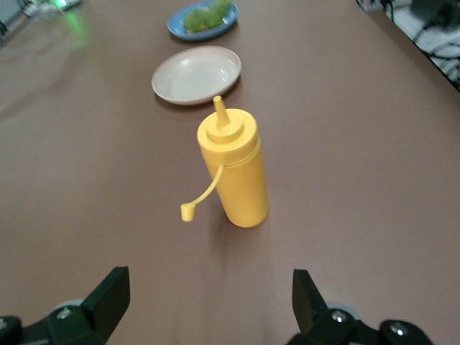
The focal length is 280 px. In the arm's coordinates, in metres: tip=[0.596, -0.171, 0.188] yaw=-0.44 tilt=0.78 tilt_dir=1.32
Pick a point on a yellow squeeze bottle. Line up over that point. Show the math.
Yellow squeeze bottle: pixel (228, 139)
Going straight down, the gripper lands at: (252, 326)
Error right in the image ≈ 0.005 m, after correcting for the viewing angle (in raw pixels, the point is left of the landing spot)
Error up in the image ≈ 0.134 m
Image right, in the arm's axes = (cos(yaw), sin(yaw)) = (cos(-0.44), sin(-0.44)) = (0.905, -0.426)
Image up, in the arm's axes = (-sin(yaw), cos(yaw)) = (0.426, 0.905)
Move = error right · image right + error up · image up = 0.005 · (0.905, -0.426) + 0.134 · (0.426, 0.905) = (0.062, 0.119) m
Goal = tip + move = (0.596, -0.171) + (0.062, 0.119) = (0.658, -0.052) m
Length of the move = √(0.062² + 0.119²) = 0.134 m
Lined up before moving (within 0.02 m)? 0.134 ≥ 0.02, so no
